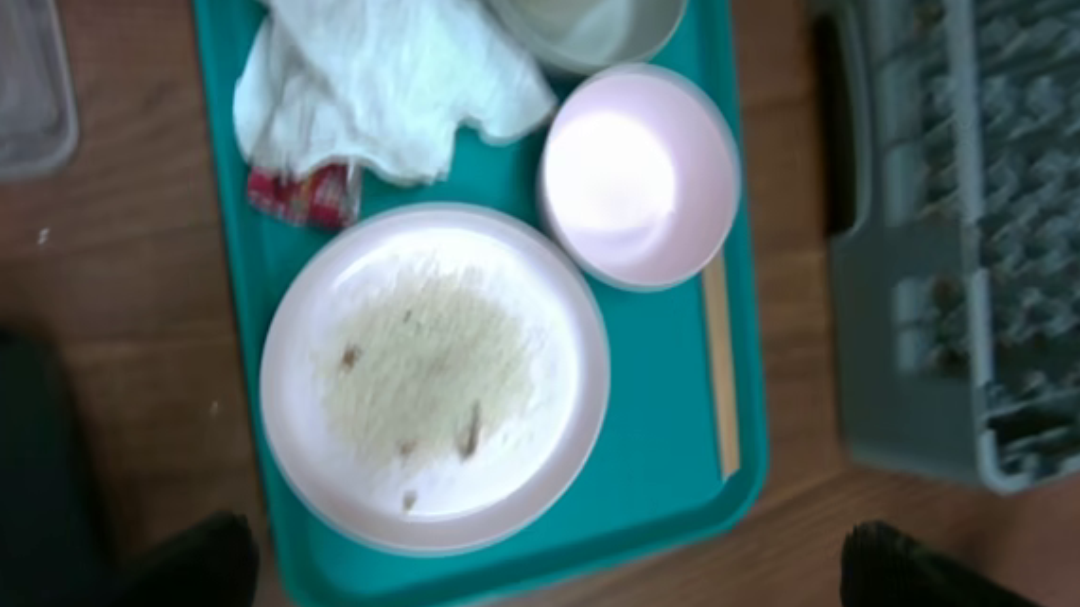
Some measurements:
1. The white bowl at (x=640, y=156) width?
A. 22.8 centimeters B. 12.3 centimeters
B
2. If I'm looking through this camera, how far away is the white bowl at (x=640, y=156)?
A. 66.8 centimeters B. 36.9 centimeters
B
